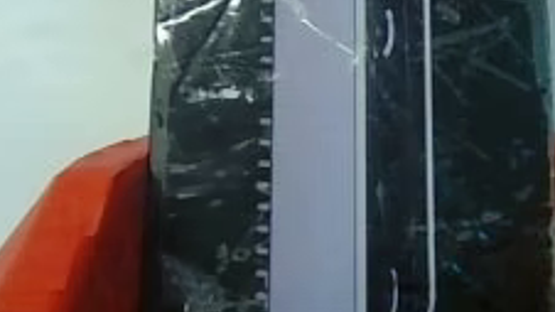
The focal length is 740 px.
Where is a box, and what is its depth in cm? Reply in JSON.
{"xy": [357, 214], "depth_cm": 10.0}
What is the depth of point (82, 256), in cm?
8.6
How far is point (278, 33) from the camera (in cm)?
10.5
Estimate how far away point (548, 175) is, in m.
0.103
